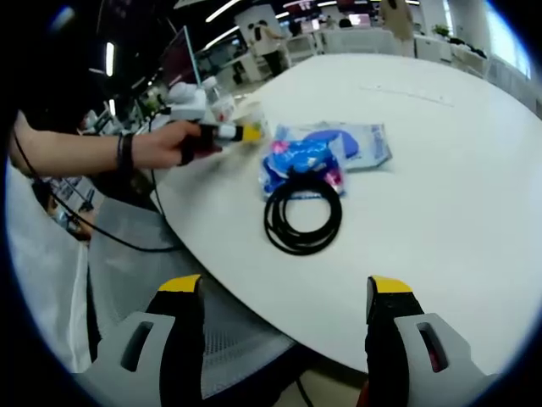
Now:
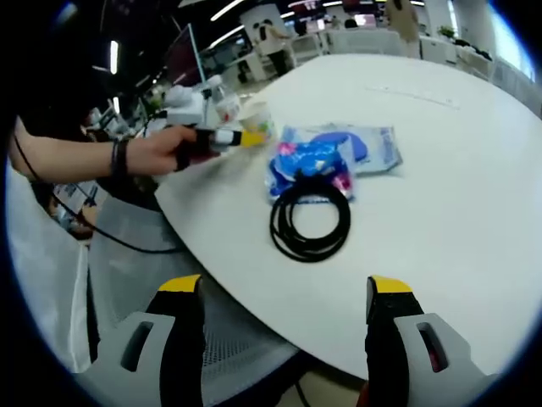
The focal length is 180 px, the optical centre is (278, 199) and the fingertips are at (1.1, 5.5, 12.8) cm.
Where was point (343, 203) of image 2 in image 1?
[335, 198]
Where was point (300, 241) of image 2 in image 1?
[293, 235]
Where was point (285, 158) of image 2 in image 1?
[279, 156]
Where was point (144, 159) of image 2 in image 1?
[149, 153]
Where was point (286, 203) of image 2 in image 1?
[279, 199]
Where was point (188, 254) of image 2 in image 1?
[186, 252]
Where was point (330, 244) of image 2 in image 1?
[322, 237]
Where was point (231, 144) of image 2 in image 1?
[233, 139]
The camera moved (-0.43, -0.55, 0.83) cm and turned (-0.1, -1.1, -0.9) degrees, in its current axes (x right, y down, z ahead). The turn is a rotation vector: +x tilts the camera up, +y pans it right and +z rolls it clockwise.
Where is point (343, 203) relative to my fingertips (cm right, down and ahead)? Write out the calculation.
In image 1: (335, 198)
Lens distortion: small
With the camera's turn undone = (335, 198) rotated by (0.1, 1.1, 0.9) degrees = (339, 199)
Disparity in x = 339 - 343 = -4 px, too small to triangulate
Estimated depth ≈ 21.3 cm
Right of the camera ≈ 8.1 cm
Down from the camera ≈ 0.5 cm
From the fingertips = (right, down, depth) - fingertips = (8.1, 0.5, 21.3) - (1.1, 5.5, 12.8) = (7.0, -5.0, 8.5) cm
Would the fingertips close on that exact spot? no
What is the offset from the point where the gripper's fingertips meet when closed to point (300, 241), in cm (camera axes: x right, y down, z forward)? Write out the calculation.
In image 1: (293, 235)
Lens distortion: small
With the camera's turn undone = (293, 235) rotated by (0.1, 1.1, 0.9) degrees = (296, 235)
Disparity in y = 235 - 241 = -6 px, too small to triangulate
Estimated depth ≈ 20.7 cm
Right of the camera ≈ 2.6 cm
Down from the camera ≈ 5.0 cm
From the fingertips = (right, down, depth) - fingertips = (2.6, 5.0, 20.7) - (1.1, 5.5, 12.8) = (1.5, -0.5, 7.9) cm
Would the fingertips close on that exact spot? no
